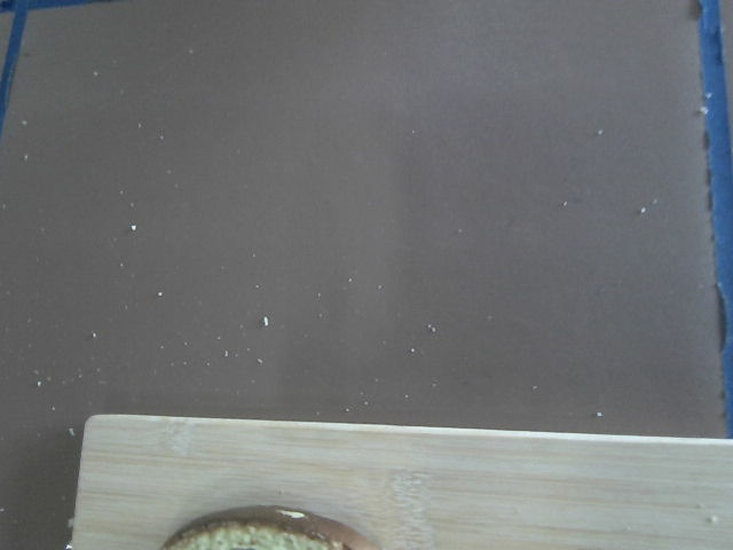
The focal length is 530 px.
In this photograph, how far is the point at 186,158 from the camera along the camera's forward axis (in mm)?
299

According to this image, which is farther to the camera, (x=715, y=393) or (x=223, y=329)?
(x=223, y=329)

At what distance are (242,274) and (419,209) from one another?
99mm

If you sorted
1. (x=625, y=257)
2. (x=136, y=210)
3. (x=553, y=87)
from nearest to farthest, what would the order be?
(x=625, y=257) < (x=553, y=87) < (x=136, y=210)

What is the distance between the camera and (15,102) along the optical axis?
1.084ft

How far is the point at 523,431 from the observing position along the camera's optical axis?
237 millimetres

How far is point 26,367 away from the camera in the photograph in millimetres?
296

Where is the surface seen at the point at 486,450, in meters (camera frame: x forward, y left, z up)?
(0.226, -0.051, -0.076)

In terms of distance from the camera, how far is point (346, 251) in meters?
0.270

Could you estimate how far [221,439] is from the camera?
24.9cm

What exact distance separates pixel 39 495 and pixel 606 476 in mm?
282

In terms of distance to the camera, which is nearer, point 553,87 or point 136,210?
point 553,87

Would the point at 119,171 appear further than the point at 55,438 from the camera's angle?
Yes

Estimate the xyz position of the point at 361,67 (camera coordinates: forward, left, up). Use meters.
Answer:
(0.288, 0.003, 0.112)

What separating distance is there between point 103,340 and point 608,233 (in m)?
0.266

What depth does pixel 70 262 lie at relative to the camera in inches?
11.91

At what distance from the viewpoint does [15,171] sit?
321 mm

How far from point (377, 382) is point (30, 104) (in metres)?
0.276

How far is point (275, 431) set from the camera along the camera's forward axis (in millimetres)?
244

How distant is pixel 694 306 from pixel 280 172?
211 millimetres

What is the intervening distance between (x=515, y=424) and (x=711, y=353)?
0.292 feet

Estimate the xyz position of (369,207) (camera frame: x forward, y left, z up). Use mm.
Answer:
(272, -1, 34)

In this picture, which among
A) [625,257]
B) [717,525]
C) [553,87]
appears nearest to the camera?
[717,525]
